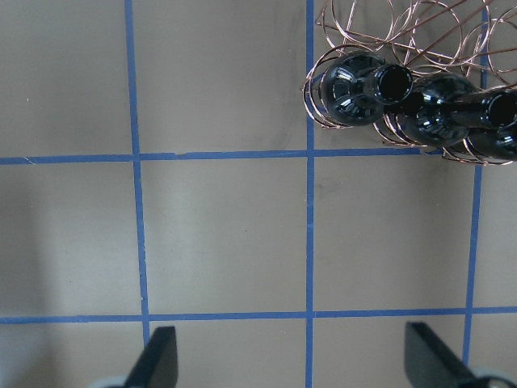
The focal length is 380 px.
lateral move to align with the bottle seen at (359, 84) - Right: 7.3 cm.
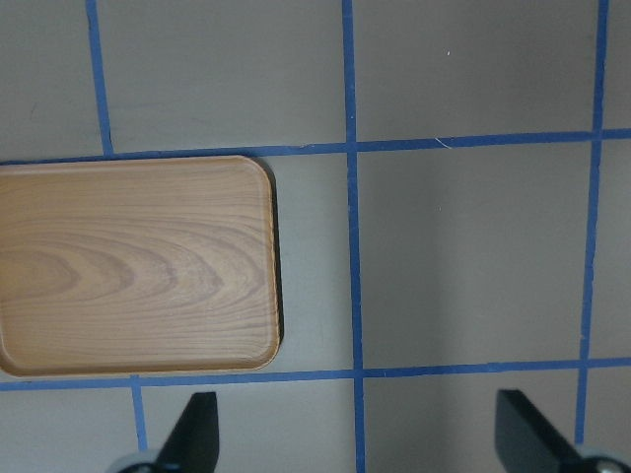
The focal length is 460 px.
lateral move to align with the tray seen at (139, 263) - Left: 20.0 cm.
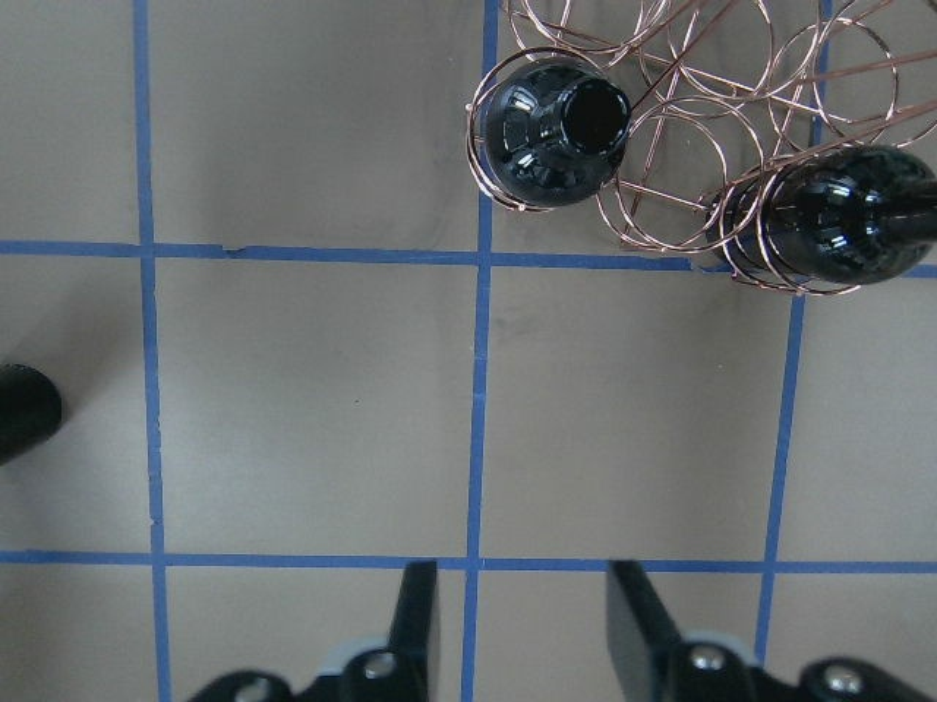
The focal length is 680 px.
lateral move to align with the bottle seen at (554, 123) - Right: 1.8 cm.
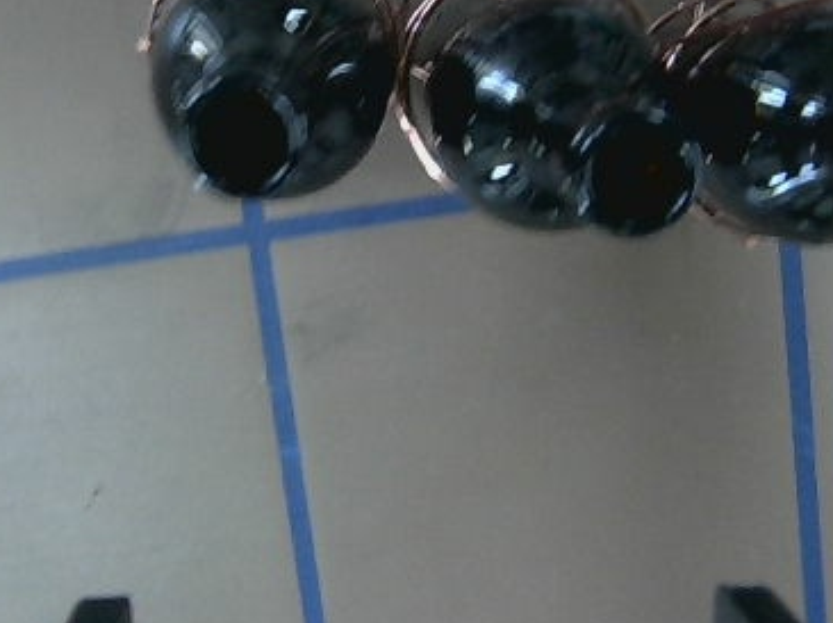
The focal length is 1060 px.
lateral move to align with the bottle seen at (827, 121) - Right: 12.1 cm.
